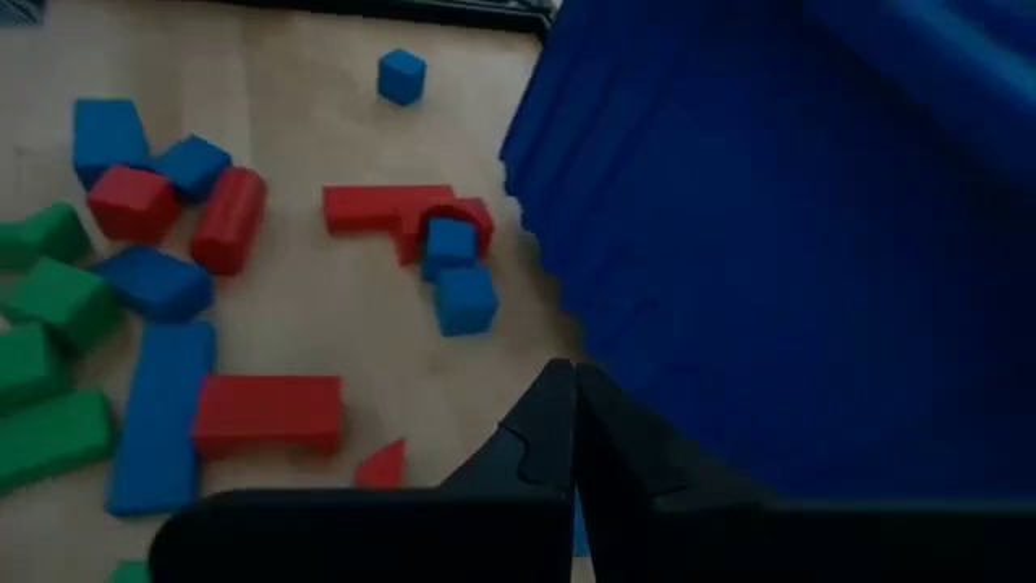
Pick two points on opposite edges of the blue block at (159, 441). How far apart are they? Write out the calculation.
Real size ≈ 8.8 cm
Edges: (150, 512), (175, 324)
Apparent size = √((175 - 150)² + (512 - 324)²) = 190 px
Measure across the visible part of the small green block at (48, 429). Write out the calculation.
Real size ≈ 3.1 cm
Edges: (40, 403), (61, 471)
Apparent size = √((61 - 40)² + (471 - 403)²) = 71 px
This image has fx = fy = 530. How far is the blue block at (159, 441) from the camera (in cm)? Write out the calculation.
Distance = focal length × real size / apparent size = 530 × 8.8 / 190 = 24.5 cm
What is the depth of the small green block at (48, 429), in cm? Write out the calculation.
Distance = focal length × real size / apparent size = 530 × 3.1 / 71 = 23.1 cm
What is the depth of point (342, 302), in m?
0.317
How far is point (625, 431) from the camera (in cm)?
7.3
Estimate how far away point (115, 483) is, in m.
0.218
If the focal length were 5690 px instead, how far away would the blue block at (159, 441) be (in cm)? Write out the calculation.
Distance = focal length × real size / apparent size = 5690 × 8.8 / 190 = 263.5 cm
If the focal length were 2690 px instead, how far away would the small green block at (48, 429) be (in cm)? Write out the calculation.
Distance = focal length × real size / apparent size = 2690 × 3.1 / 71 = 117.5 cm
